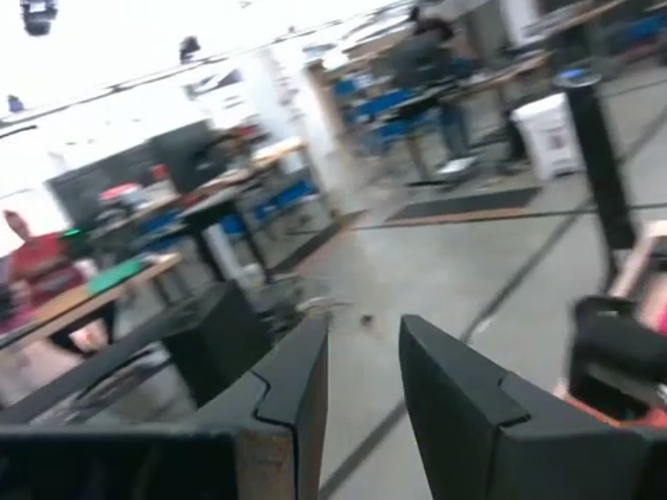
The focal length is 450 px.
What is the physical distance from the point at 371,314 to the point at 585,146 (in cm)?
153.1

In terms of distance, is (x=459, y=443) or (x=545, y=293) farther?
(x=545, y=293)

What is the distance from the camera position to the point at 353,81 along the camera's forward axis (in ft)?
17.766

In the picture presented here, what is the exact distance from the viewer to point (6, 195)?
326.9 centimetres

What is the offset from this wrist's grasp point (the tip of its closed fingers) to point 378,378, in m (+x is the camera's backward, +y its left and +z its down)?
(-2.088, -0.212, 0.608)

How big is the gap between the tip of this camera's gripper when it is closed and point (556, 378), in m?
1.905

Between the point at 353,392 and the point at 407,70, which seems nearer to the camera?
the point at 353,392

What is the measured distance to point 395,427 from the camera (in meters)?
1.836

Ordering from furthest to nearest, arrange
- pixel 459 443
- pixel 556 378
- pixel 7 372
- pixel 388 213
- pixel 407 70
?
pixel 388 213 → pixel 407 70 → pixel 7 372 → pixel 556 378 → pixel 459 443

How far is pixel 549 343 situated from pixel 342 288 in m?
1.668

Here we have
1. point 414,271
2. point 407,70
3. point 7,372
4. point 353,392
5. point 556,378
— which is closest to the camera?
point 556,378

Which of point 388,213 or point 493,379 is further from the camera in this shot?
point 388,213

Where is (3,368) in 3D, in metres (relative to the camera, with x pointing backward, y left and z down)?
(-2.405, 1.816, 0.654)

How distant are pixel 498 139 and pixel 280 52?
8.510ft

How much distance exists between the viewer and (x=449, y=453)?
0.247ft

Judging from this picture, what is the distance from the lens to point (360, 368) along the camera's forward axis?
233.9 centimetres

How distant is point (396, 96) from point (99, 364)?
3441mm

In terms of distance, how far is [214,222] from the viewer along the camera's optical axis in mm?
3272

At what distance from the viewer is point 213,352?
2167mm

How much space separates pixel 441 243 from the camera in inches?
135.14

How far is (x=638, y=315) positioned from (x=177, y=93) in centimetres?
434.2

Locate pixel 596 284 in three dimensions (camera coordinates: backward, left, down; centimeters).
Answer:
(-220.0, -127.8, 16.6)

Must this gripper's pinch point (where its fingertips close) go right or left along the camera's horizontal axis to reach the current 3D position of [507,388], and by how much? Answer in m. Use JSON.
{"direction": "right", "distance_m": 0.019}

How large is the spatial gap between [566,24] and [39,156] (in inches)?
215.99

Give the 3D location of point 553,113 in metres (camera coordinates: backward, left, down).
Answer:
(-3.437, -1.668, -1.037)

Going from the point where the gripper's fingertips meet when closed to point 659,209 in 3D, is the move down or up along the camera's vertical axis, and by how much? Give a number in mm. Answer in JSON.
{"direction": "up", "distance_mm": 248}

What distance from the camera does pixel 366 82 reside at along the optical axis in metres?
5.373
